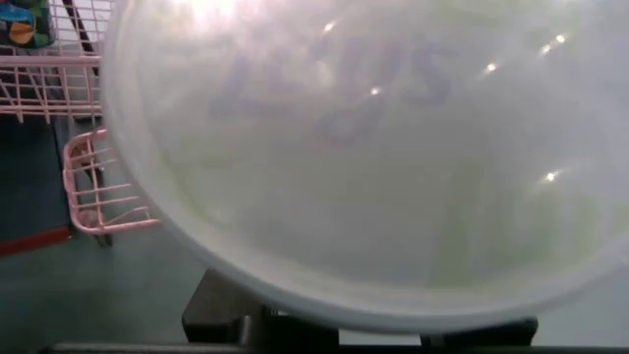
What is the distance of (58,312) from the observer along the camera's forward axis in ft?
2.688

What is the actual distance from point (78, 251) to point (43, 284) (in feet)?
0.336

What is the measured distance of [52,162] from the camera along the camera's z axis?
2.757ft

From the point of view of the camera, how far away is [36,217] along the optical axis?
2.603 ft

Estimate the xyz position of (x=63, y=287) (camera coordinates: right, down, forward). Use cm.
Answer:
(-64.5, 28.5, 83.9)

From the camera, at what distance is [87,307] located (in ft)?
2.761

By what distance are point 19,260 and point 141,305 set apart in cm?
31.9

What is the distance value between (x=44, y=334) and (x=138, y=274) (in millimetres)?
230

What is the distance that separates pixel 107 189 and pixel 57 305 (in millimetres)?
313

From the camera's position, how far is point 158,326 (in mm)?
869

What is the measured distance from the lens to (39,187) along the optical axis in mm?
815

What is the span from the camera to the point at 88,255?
2.892ft

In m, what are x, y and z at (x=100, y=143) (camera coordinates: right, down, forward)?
(-0.646, -0.106, 0.988)

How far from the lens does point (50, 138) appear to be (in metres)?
0.864
